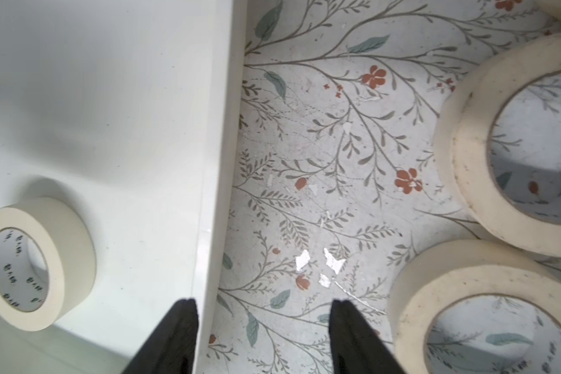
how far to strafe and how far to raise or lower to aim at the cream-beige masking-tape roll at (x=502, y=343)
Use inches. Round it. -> Right 7 inches and down 5 inches
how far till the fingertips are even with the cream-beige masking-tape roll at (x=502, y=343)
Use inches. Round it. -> 3 inches
